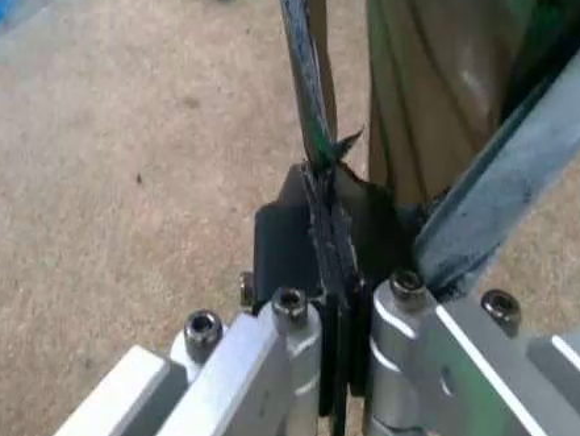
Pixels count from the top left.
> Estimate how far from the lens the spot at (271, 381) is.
3.0 inches
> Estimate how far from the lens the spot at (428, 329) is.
3.3 inches
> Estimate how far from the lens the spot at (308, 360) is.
3.4 inches
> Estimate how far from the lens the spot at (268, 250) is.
4.3 inches
